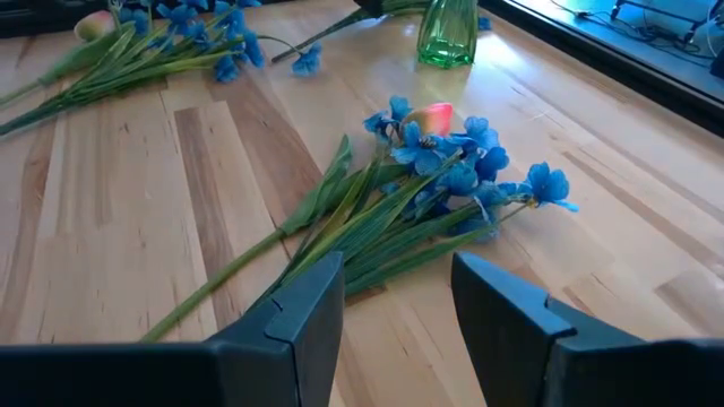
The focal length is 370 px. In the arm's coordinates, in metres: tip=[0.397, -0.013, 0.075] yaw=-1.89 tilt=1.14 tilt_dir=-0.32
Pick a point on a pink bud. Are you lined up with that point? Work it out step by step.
Pink bud: pixel (428, 115)
Where the gripper would land if lowered straight down: (391, 374)
Error right in the image ≈ 0.030 m
Error up in the image ≈ 0.164 m
Image right, in the arm's axes = (cos(yaw), sin(yaw)) = (cos(-1.89), sin(-1.89)) = (-0.314, -0.949)
Image up, in the arm's axes = (-sin(yaw), cos(yaw)) = (0.949, -0.314)
Move = error right × image right + error up × image up = 0.030 × (-0.314, -0.949) + 0.164 × (0.949, -0.314) = (0.146, -0.080) m
Target = tip + move = (0.397, -0.013) + (0.146, -0.080) = (0.543, -0.093) m
Distance to move = √(0.146² + (-0.080)²) = 0.166 m
Lined up (within 0.02 m)? 0.166 ≥ 0.02, so no
